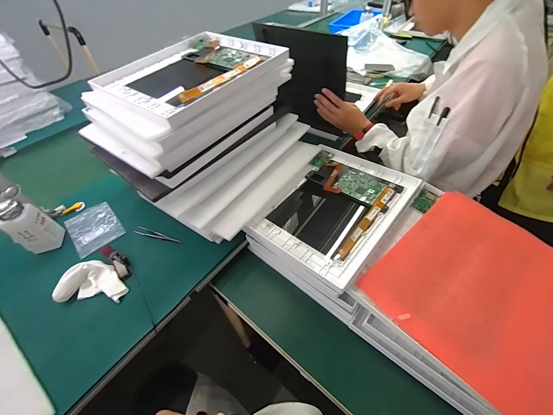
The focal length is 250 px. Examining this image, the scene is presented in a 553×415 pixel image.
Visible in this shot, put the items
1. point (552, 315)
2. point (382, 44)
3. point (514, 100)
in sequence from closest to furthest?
point (552, 315) → point (514, 100) → point (382, 44)

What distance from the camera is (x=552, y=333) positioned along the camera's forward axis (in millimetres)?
344

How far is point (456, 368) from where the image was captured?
334 millimetres

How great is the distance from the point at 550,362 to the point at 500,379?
6.7 cm

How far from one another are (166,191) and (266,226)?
0.193m

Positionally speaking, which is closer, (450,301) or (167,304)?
(450,301)

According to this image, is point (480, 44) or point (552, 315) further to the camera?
point (480, 44)

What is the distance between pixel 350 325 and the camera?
1.422 feet

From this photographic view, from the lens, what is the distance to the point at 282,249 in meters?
0.453

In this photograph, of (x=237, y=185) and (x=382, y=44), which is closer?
(x=237, y=185)

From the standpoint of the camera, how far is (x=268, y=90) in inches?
20.78

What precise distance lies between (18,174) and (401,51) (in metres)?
1.569

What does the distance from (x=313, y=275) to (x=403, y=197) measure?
24.5 cm

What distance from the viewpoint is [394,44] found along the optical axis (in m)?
1.171

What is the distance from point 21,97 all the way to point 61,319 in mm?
805

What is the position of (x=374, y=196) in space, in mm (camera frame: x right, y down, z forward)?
(197, -22, 502)

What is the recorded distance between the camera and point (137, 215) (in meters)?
0.593

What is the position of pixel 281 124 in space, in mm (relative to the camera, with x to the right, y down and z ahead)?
(13, -200, 602)

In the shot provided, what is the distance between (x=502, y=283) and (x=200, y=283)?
0.509 m

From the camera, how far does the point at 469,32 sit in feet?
1.671

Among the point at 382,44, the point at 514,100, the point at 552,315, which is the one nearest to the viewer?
the point at 552,315

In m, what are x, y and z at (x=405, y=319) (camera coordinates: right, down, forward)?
(0.194, 0.169, 0.376)

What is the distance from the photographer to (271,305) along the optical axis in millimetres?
685
